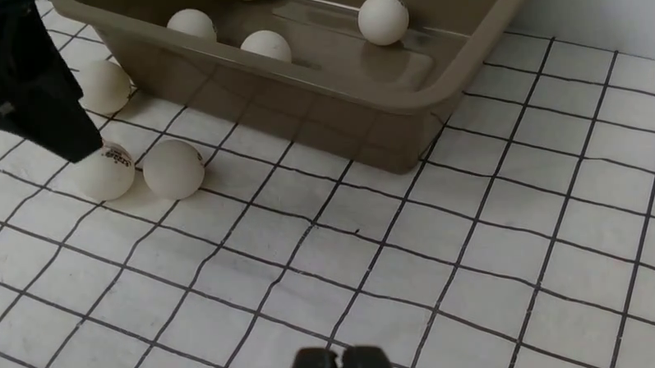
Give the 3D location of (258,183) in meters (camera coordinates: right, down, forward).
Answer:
(-0.049, 0.000, 0.524)

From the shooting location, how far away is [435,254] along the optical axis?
0.47 m

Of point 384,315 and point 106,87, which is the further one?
point 106,87

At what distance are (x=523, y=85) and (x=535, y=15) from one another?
2.80 inches

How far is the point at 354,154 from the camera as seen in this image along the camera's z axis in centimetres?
52.6

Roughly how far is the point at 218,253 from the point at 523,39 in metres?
0.32

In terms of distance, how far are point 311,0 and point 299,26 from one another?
40mm

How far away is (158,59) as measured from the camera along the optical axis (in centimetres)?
54.0

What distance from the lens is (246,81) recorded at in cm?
50.7

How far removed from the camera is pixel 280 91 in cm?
49.8

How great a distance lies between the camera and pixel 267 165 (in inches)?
21.17

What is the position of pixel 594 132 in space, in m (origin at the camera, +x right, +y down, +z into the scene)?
(0.189, -0.036, 0.535)

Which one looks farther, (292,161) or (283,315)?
(292,161)

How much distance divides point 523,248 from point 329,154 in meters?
0.15

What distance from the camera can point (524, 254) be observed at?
1.515 ft

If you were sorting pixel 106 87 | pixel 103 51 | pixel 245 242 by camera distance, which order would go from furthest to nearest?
pixel 103 51 → pixel 106 87 → pixel 245 242

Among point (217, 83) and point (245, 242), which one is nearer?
point (245, 242)

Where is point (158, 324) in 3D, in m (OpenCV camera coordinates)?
(-0.102, 0.085, 0.445)

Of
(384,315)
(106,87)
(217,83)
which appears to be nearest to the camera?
(384,315)

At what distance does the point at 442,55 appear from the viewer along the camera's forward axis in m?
0.61

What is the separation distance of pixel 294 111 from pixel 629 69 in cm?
26.5

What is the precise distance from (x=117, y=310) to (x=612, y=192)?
32.6 centimetres

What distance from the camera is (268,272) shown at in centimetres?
46.7
